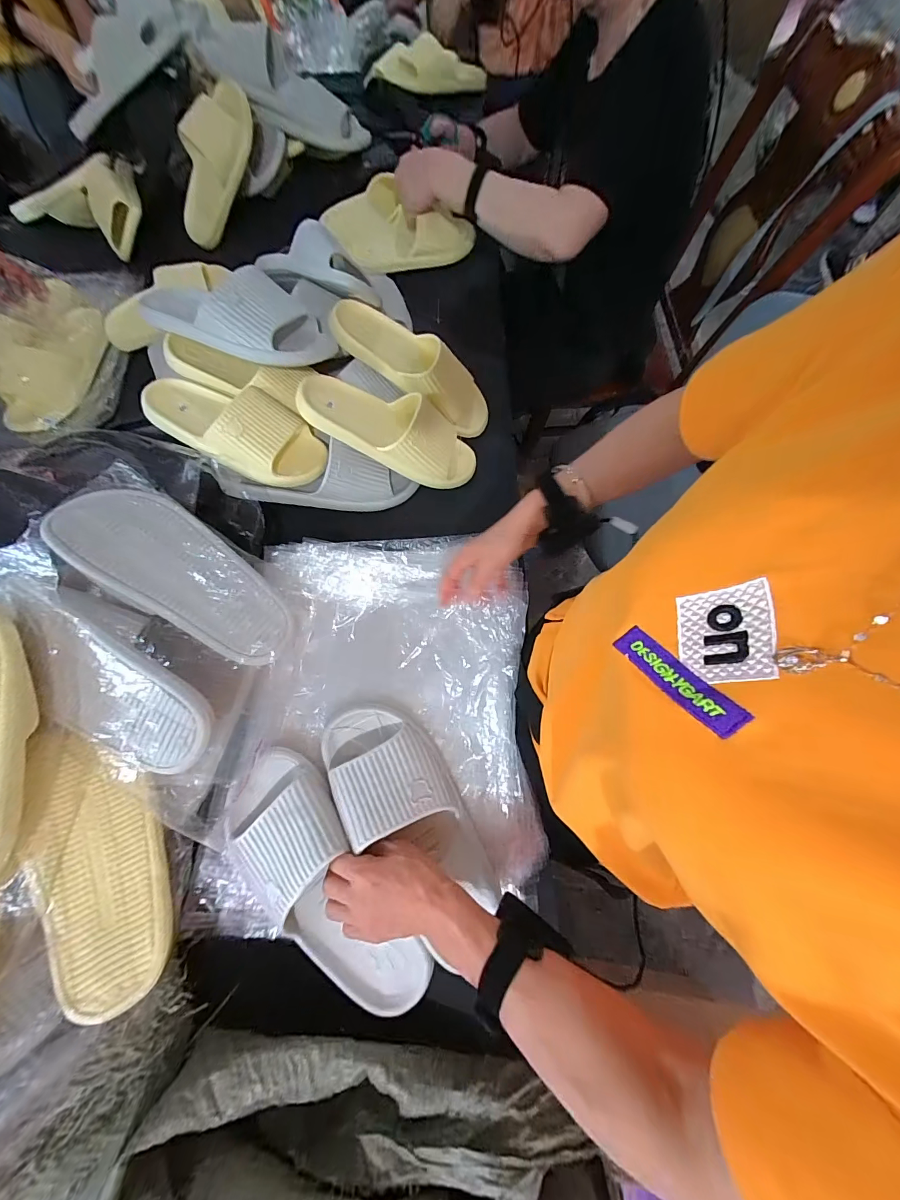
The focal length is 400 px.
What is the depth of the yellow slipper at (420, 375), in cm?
61.1
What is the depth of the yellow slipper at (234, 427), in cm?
55.4
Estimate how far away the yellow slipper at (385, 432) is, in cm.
56.8
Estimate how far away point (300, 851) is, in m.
0.354
